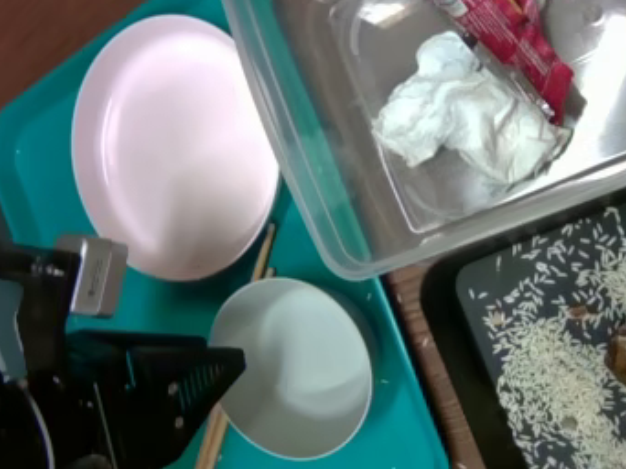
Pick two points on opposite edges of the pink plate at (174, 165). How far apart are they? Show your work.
Physical span ≈ 18.8 cm
Edge pixels: (125, 30), (212, 274)
Apparent span = √((212 − 125)² + (274 − 30)²) = 259 px
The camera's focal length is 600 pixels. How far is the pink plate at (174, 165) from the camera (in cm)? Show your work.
Depth = focal length × physical span / apparent span = 600 × 18.8 / 259 = 43.6 cm
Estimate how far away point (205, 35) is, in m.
0.413
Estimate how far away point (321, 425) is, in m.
0.410
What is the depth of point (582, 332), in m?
0.354
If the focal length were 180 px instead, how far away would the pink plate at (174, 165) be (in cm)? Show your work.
Depth = focal length × physical span / apparent span = 180 × 18.8 / 259 = 13.1 cm
